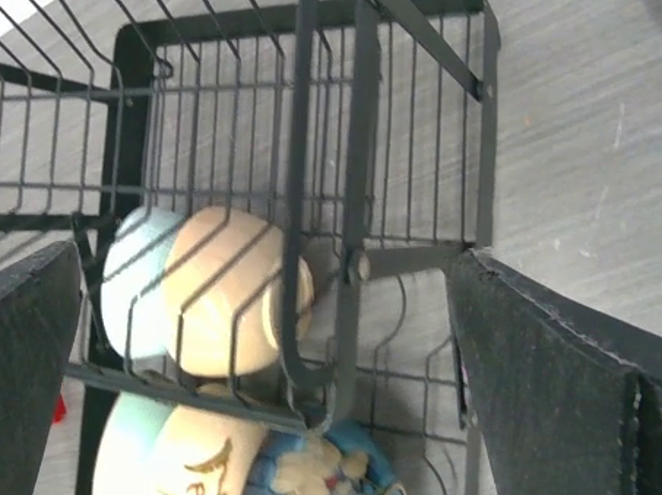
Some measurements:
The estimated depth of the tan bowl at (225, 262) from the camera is 0.40m.
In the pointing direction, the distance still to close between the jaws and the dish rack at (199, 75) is 0.34m.
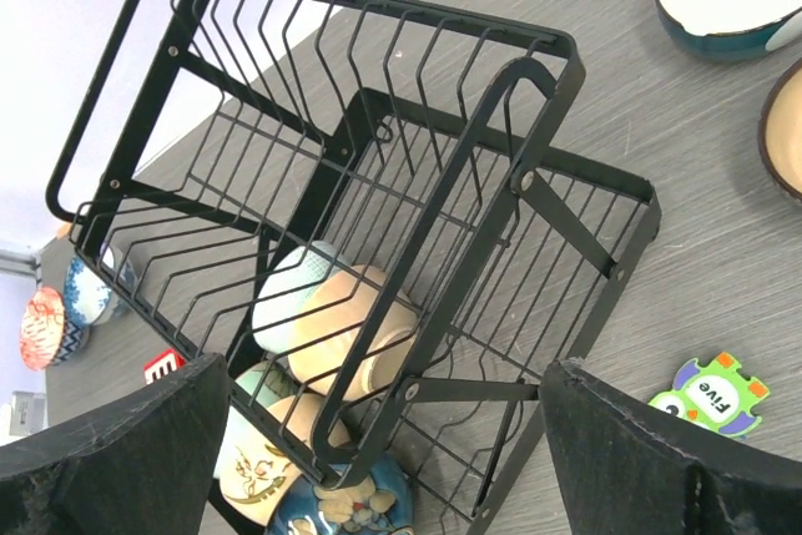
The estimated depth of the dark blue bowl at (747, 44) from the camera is 0.35m.
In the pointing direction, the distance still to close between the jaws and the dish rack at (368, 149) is 0.40m.
